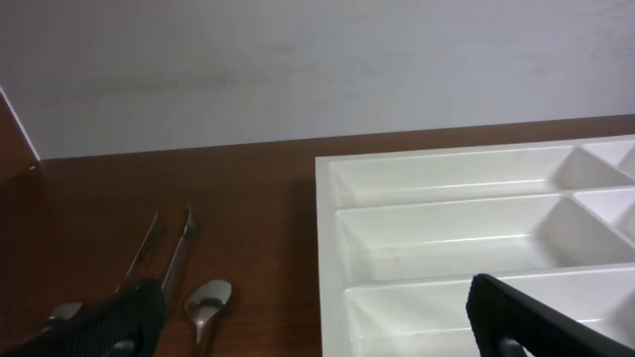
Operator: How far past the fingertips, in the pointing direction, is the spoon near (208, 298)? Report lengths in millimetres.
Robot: 153 millimetres
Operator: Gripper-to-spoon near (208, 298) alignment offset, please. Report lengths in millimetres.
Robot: Left: 104 millimetres and down: 164 millimetres
